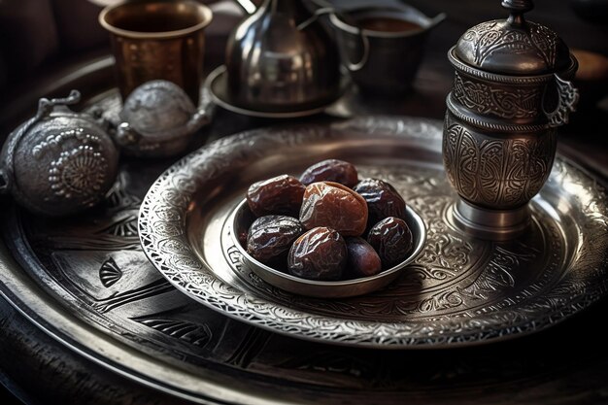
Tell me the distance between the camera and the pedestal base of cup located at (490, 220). 0.759 metres.
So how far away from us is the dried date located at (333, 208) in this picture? 0.689 metres.
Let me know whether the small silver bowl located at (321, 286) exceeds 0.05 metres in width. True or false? True.
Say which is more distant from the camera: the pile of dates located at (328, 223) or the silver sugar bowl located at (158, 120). The silver sugar bowl.
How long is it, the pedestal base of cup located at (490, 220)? 0.050 metres.
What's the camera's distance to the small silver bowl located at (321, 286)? 0.674 metres.
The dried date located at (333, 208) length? 0.040 metres.
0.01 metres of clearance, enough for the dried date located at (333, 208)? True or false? False.
